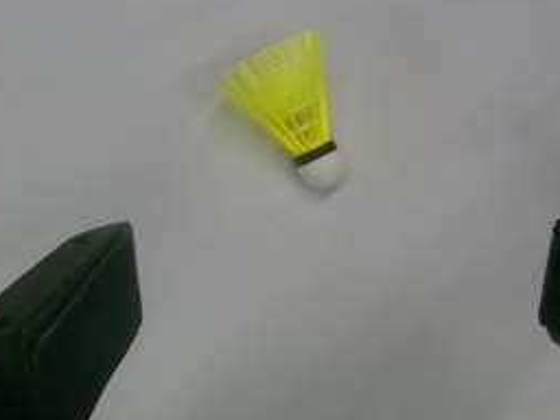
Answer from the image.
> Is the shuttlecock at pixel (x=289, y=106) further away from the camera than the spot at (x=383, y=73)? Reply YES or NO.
NO.
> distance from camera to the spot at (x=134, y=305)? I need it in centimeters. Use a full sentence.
The range from the camera to the spot at (x=134, y=305) is 9.2 centimeters.
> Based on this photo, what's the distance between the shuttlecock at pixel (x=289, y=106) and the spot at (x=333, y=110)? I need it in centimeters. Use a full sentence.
The 3D distance between the shuttlecock at pixel (x=289, y=106) and the spot at (x=333, y=110) comes to 6.0 centimeters.
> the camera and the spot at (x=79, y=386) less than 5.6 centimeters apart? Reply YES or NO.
NO.
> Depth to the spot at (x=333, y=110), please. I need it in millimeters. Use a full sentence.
The spot at (x=333, y=110) has a depth from the camera of 301 millimeters.
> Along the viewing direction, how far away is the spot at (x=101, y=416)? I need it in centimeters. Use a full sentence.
In camera coordinates, the spot at (x=101, y=416) has a depth of 21.3 centimeters.
